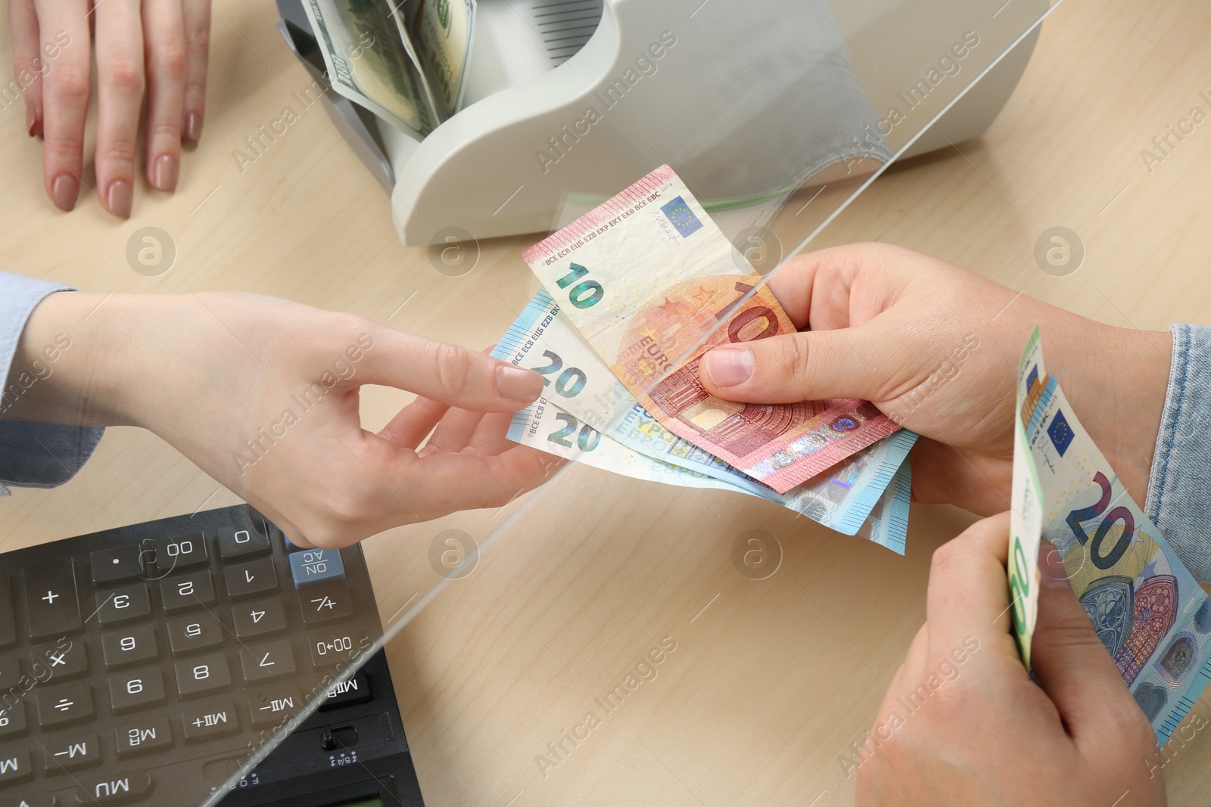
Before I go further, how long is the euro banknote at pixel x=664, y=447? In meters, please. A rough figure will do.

Approx. 0.13 m

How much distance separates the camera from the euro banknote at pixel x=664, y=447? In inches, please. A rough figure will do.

Approx. 14 in

